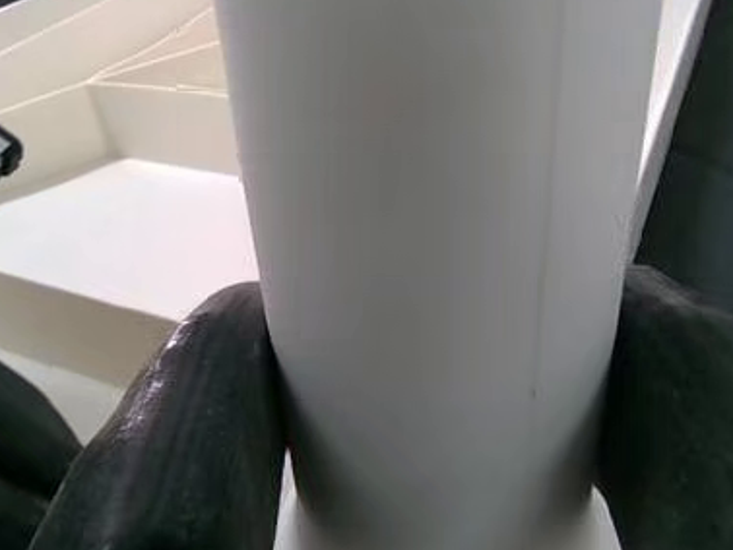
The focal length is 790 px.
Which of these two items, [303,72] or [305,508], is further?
[305,508]

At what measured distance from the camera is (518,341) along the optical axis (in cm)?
6.6

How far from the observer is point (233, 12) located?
61 millimetres

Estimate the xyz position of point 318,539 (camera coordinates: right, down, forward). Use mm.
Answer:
(-5, 28, 84)

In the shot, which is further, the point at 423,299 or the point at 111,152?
the point at 111,152

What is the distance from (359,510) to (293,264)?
2.7 centimetres

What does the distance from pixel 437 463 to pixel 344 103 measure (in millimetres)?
34

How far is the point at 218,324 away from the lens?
7.9cm

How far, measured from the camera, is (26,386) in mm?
167

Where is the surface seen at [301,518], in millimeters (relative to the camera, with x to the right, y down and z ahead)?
(-7, 26, 86)

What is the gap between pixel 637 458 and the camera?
0.254 feet

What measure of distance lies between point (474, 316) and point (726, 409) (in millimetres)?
23

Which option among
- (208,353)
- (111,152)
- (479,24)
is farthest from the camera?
(111,152)

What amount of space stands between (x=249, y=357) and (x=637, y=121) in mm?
41

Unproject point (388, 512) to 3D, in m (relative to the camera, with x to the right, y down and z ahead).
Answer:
(0.002, 0.023, 0.077)

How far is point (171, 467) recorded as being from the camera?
6.3 centimetres

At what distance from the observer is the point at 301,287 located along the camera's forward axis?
6.8 centimetres

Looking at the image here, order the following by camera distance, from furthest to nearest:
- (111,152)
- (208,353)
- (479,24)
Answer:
(111,152) → (208,353) → (479,24)

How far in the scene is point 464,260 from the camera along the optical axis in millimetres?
62

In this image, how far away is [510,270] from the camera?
0.06m

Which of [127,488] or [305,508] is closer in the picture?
[127,488]
